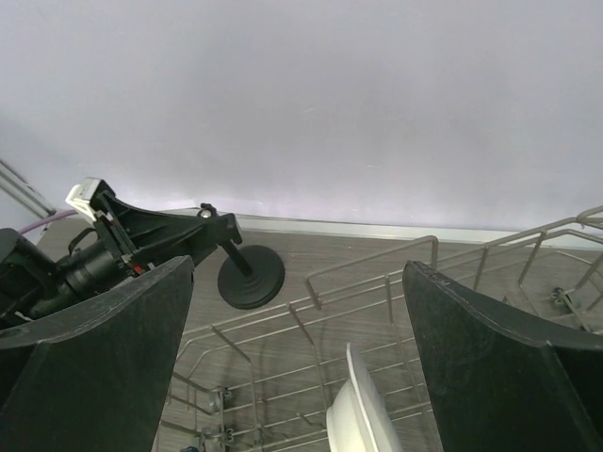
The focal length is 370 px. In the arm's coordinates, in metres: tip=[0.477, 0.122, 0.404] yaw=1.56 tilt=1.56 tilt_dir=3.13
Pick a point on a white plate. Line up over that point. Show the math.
White plate: pixel (359, 424)
Where the gripper would land: (349, 393)
Offset right in the picture ~ 0.006 m
Offset up in the picture ~ -0.025 m
Picture right, in the arm's axes = (cos(yaw), sin(yaw)) = (cos(1.56), sin(1.56)) = (0.011, 1.000)
Picture up, in the arm's axes = (-sin(yaw), cos(yaw)) = (-1.000, 0.011)
Move = offset right * picture right + offset up * picture up = 0.006 * (0.011, 1.000) + (-0.025) * (-1.000, 0.011) = (0.025, 0.006) m
New position = tip + move = (0.477, 0.122) + (0.025, 0.006) = (0.502, 0.128) m
Distance to move = sqrt(0.025**2 + 0.006**2) = 0.026 m
Lined up before the move (within 0.02 m)? 0.026 >= 0.02, so no
